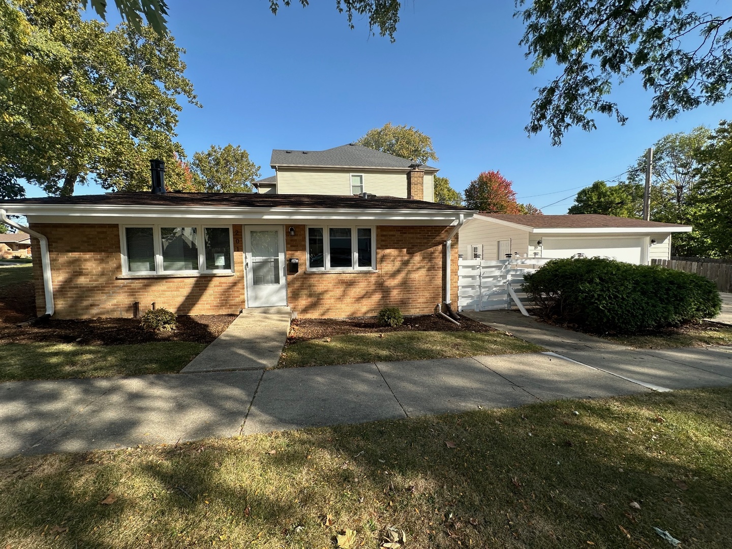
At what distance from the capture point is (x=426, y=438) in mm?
2604

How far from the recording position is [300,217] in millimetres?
6719

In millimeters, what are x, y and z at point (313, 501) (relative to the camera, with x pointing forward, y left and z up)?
(1938, 338, -1473)

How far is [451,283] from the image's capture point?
317 inches

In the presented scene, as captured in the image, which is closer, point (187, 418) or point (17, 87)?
point (187, 418)

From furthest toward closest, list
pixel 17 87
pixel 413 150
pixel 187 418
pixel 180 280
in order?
pixel 413 150, pixel 17 87, pixel 180 280, pixel 187 418

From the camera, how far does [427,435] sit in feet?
8.66

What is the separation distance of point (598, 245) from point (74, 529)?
55.3 feet

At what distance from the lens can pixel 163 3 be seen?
112 inches

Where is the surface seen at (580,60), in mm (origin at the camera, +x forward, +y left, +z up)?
(6211, -4457, 4457)

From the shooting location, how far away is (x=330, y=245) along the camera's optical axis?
748 cm

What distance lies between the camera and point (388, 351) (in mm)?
5004

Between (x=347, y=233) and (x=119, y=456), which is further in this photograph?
(x=347, y=233)

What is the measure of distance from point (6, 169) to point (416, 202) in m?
24.8

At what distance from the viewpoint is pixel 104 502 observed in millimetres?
1896

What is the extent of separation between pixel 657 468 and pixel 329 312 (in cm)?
618

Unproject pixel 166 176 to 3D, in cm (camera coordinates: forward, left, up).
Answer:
(1769, 1182, 583)

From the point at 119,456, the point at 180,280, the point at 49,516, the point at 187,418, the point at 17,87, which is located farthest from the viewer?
the point at 17,87

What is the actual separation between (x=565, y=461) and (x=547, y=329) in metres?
5.10

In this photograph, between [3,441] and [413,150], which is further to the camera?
[413,150]

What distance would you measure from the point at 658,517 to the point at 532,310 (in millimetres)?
7506

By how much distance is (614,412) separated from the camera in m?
3.07

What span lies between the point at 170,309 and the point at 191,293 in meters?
0.59
